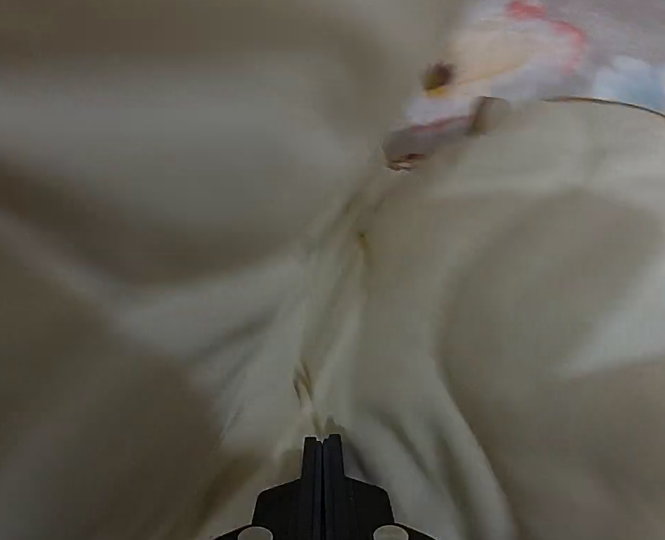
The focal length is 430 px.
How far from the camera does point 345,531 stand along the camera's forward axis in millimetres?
77

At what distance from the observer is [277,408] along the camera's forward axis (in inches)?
6.05

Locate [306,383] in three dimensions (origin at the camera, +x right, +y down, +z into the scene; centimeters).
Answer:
(-1.0, 4.2, 16.0)

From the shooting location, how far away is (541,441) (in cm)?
10.6

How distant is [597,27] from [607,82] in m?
0.066

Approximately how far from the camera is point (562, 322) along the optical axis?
0.122 m

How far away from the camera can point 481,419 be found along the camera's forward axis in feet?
0.394

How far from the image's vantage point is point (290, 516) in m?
0.083

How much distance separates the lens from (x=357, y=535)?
0.076 metres

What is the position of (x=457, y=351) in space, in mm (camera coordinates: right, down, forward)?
(41, 26, 137)

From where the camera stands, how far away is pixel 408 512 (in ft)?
0.368

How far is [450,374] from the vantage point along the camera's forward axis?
134 millimetres

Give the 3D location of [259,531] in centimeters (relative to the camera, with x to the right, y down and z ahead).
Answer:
(-1.4, 5.0, 7.3)
